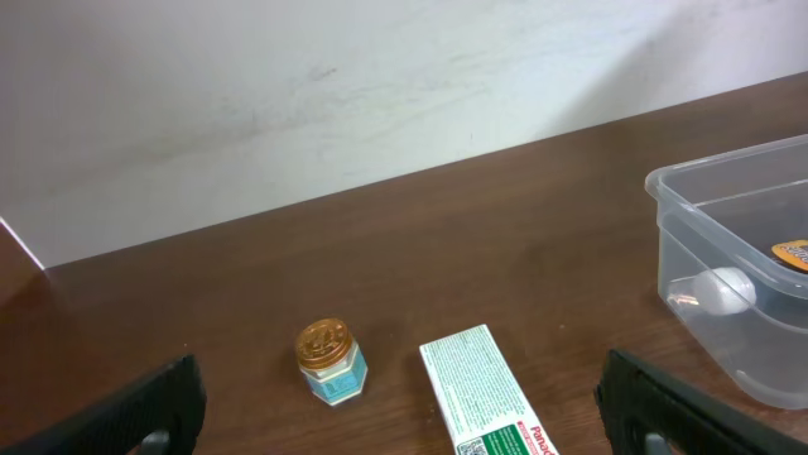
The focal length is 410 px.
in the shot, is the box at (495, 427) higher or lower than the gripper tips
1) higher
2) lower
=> 2
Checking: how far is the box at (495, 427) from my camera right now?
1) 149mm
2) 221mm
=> 2
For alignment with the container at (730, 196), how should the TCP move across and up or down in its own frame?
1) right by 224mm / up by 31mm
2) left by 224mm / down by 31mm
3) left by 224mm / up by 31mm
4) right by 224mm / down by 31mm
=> 4
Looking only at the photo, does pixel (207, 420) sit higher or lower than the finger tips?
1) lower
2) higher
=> 1
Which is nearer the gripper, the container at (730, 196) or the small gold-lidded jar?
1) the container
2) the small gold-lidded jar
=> 2
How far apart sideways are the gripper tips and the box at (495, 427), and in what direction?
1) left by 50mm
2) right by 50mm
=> 2
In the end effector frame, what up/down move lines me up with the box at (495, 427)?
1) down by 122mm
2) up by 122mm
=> 1
